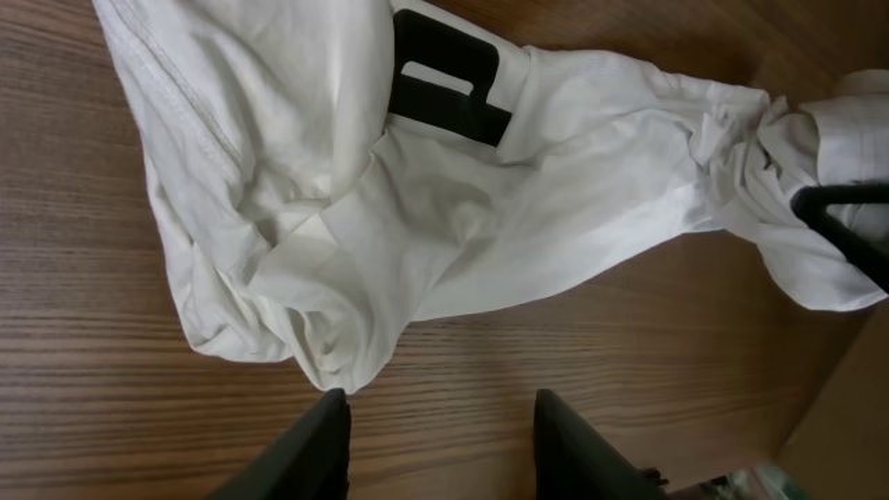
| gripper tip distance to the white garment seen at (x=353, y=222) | 143 millimeters. |
